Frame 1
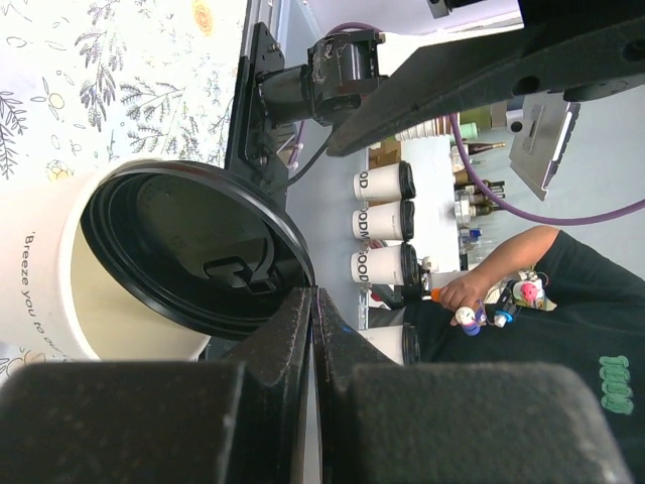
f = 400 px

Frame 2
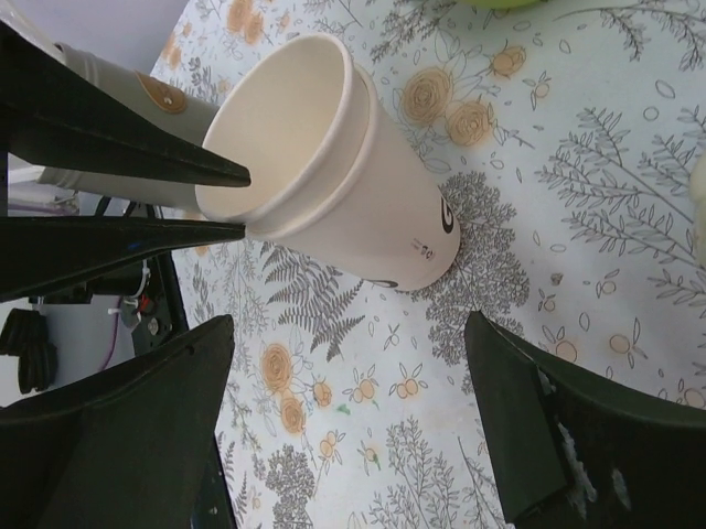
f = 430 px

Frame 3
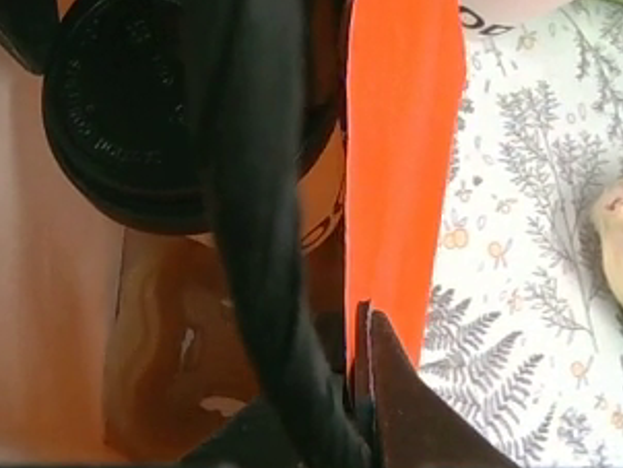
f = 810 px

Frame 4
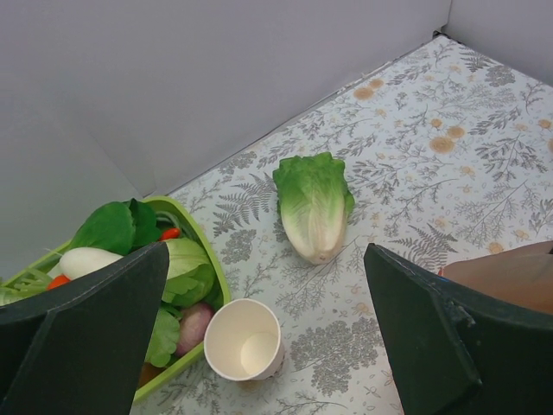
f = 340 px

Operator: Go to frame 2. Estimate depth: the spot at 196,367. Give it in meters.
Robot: Its depth is about 0.115 m.
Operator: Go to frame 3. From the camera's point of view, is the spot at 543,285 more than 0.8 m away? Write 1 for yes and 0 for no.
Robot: 0
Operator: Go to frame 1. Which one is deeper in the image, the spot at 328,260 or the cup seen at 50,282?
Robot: It's the spot at 328,260.
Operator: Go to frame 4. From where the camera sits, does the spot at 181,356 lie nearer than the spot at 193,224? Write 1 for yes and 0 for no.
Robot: 1
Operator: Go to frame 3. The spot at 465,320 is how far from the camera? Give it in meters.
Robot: It's roughly 0.451 m from the lens.
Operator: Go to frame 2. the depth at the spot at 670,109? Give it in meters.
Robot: Maybe 0.194 m.
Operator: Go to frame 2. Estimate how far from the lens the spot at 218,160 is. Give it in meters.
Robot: The depth is 0.148 m.
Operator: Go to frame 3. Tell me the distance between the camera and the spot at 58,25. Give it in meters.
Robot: Its depth is about 0.235 m.
